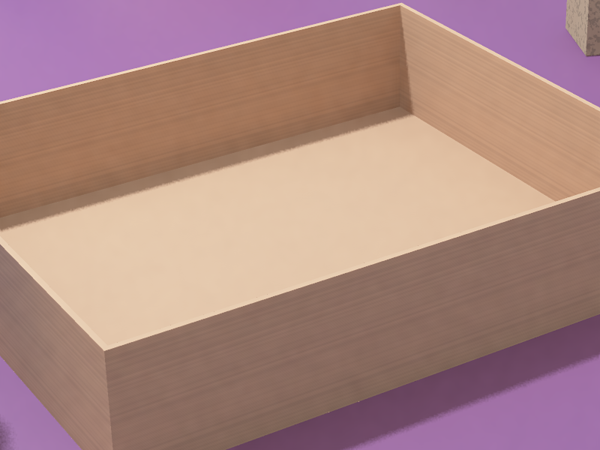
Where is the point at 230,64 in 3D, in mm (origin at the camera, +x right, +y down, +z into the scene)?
(-37, -85, 944)

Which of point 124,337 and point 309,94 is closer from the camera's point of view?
point 124,337

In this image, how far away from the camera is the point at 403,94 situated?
39.72 inches

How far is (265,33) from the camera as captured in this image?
1128 millimetres

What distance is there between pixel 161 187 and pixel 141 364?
0.256 metres

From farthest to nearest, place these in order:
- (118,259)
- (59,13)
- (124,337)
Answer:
(59,13) > (118,259) > (124,337)

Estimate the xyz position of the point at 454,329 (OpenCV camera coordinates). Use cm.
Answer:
(6.7, 4.5, 77.0)

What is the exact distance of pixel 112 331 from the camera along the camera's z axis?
80.6 cm

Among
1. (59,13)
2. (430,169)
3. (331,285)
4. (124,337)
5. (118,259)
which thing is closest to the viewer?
(331,285)

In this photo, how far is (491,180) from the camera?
93.1cm

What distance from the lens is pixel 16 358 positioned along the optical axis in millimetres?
776

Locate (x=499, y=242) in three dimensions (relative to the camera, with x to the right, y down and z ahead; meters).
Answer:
(0.086, 0.008, 0.763)

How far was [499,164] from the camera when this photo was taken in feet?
3.096

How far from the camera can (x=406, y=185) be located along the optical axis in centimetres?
92.8

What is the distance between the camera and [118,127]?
92.2 cm

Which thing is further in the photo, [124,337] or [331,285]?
[124,337]

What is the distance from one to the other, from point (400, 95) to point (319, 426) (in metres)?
0.317

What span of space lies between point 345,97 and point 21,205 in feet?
0.645

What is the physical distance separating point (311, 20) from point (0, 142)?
313 millimetres

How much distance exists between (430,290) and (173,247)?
17.0 cm

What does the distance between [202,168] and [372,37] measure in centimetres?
12.3

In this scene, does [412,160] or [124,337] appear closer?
[124,337]

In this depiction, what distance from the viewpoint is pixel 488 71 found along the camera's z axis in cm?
93.0
